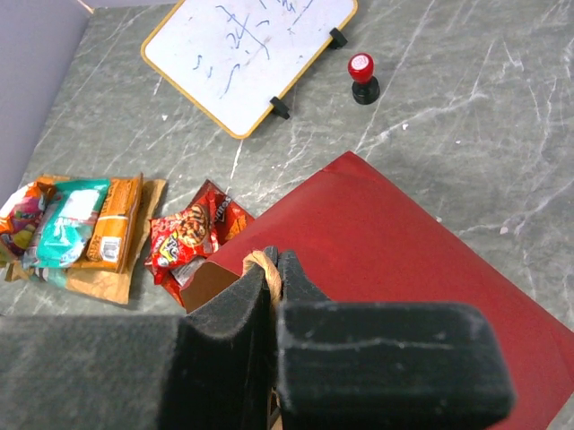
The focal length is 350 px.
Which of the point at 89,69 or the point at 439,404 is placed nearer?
the point at 439,404

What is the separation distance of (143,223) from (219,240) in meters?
0.150

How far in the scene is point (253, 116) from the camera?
561 millimetres

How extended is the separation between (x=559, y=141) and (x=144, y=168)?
645 mm

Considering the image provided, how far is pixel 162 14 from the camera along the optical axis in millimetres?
750

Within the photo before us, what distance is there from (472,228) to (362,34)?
36.1 cm

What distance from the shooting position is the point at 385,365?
3.4 cm

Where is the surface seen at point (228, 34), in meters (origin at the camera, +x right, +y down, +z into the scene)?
(-0.102, -0.278, 0.546)

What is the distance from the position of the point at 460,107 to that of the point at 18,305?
0.834 metres

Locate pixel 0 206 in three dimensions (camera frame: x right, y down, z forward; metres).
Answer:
(-0.625, -0.013, 0.742)

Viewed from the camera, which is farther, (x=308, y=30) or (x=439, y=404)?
(x=308, y=30)

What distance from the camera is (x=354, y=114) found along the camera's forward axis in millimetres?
545

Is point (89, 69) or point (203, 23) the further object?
point (89, 69)

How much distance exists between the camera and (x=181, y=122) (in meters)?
0.650

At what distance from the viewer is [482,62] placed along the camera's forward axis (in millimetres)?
506

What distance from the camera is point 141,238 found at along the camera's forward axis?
0.589 m

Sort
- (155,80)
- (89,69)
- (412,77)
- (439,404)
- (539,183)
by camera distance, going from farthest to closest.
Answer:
(89,69)
(155,80)
(412,77)
(539,183)
(439,404)

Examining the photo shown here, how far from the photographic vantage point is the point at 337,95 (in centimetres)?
56.4

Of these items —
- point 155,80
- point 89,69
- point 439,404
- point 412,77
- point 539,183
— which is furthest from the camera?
point 89,69

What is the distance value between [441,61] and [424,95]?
0.061 metres

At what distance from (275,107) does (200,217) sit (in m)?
0.206

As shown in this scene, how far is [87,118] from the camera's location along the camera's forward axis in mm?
734

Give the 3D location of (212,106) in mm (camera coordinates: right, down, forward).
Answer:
(-128, -167, 553)
